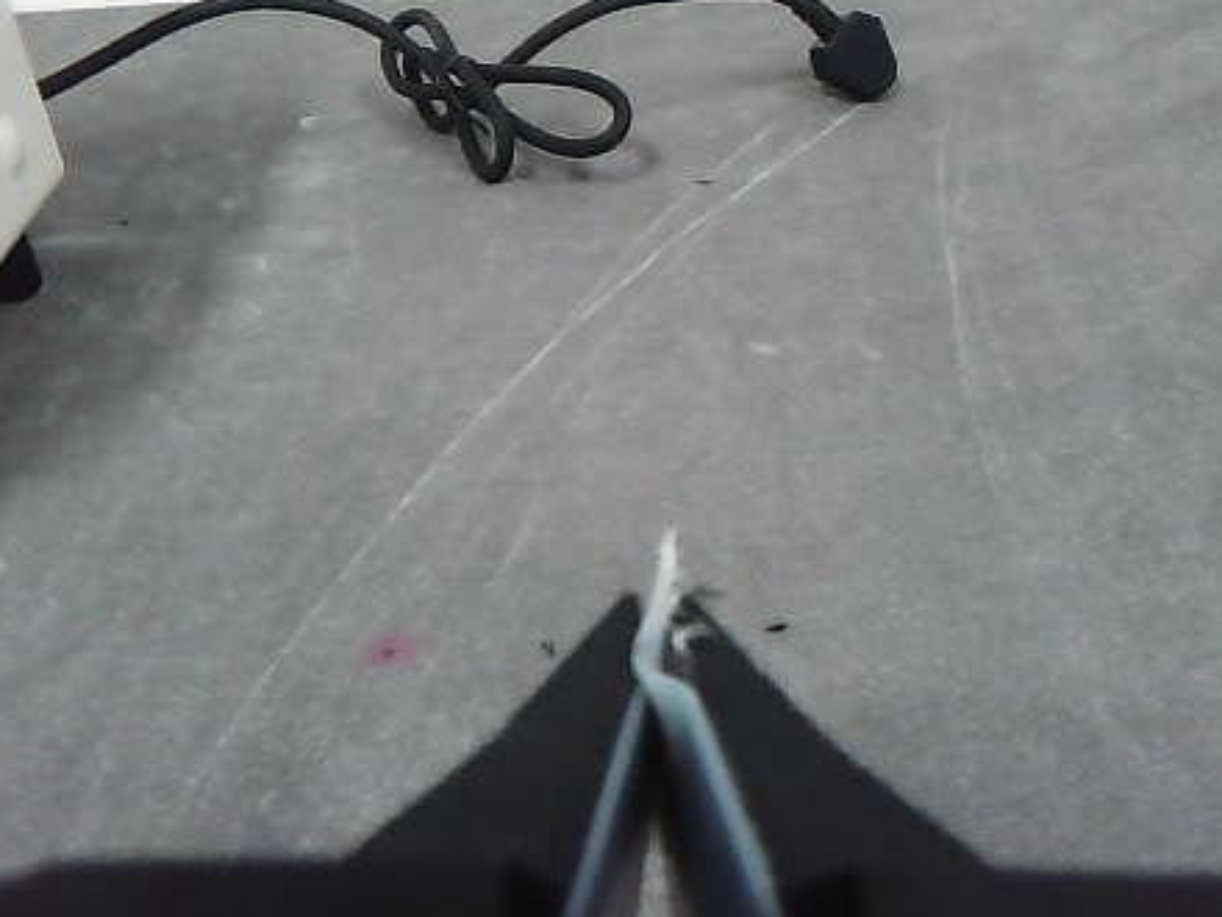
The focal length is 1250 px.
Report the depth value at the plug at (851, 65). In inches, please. About 21 inches
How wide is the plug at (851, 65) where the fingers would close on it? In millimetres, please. About 35 millimetres
